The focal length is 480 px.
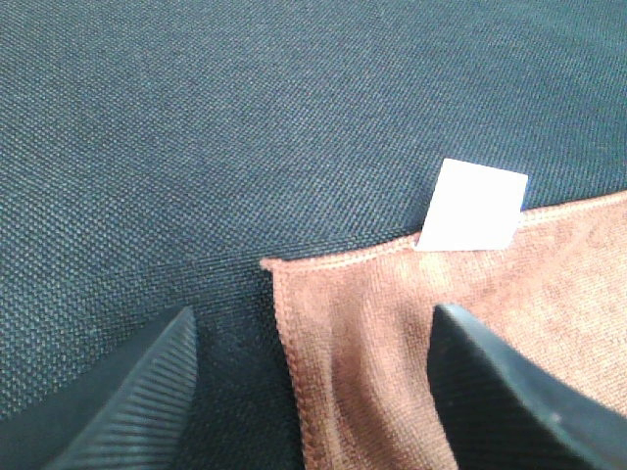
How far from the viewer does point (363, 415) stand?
13.1cm

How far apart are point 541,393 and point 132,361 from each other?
71mm

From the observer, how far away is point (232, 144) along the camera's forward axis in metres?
0.16

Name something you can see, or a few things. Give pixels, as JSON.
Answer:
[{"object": "tag", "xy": [472, 206]}]

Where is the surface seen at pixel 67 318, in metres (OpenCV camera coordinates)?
(-0.064, 0.028, 0.129)

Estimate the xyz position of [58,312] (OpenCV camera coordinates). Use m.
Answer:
(-0.067, 0.026, 0.129)

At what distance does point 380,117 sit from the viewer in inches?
6.94

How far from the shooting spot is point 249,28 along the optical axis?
0.620 feet

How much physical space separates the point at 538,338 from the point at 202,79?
5.56 inches

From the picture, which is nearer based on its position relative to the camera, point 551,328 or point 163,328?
point 163,328

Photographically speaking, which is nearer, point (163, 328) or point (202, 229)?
point (163, 328)

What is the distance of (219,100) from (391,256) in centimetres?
8.0

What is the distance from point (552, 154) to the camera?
18.3cm

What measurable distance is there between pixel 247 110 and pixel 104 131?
4.7 centimetres

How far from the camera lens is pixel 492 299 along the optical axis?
15.4 centimetres

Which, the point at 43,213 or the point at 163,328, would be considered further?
the point at 43,213

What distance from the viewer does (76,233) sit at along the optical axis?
0.14m

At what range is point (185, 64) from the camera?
0.576 feet
